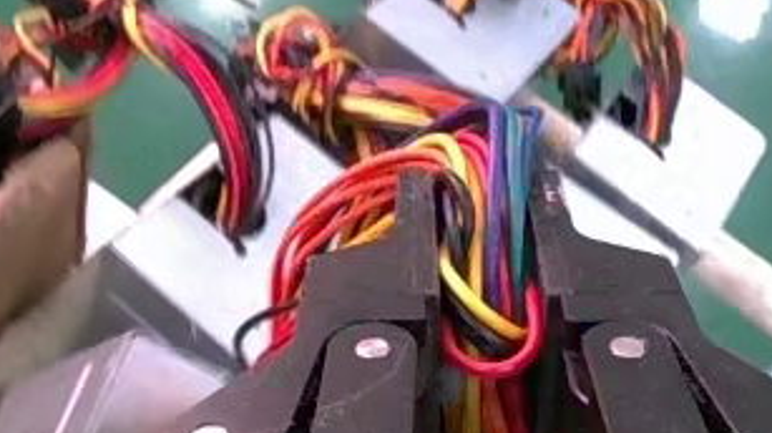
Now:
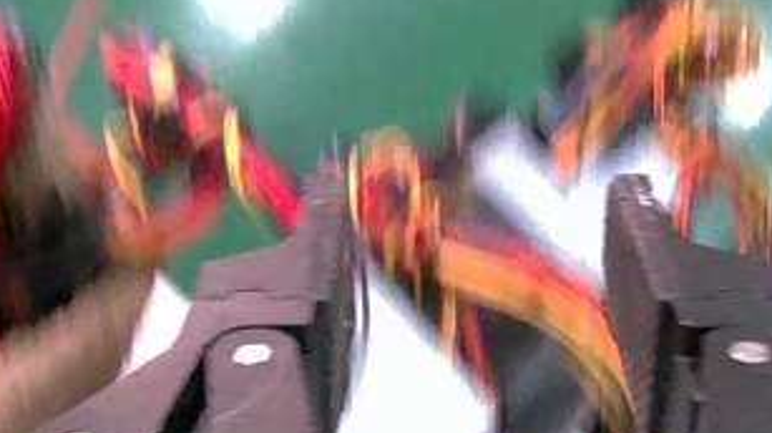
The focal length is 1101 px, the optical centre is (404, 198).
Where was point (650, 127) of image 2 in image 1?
out of view
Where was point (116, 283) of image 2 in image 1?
[42, 151]
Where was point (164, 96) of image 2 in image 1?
out of view
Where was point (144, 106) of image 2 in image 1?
out of view
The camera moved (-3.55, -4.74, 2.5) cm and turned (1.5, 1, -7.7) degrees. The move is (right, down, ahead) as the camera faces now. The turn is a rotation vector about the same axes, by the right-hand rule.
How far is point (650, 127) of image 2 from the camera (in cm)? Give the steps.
Match in image 1: out of view, so can't triangulate
Estimated depth ~ 42.3 cm
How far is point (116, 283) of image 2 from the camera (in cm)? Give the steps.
Match in image 1: (42, 151)
Lens distortion: small
Without the rotation = (42, 151) rotated by (-1.5, -1, 7.7) degrees = (29, 130)
Parallax in y = 130 - 283 = -153 px
Pixels from centre = 130 - 198 = -68 px
Depth = (focal length * move down - pixels from centre * move ahead) / parallax = (1101 * (-4.74) - (-68) * 2.5) / (-153) = (-5218.74 - (-170)) / (-153) = -5048.74 / (-153) = 33.0 cm
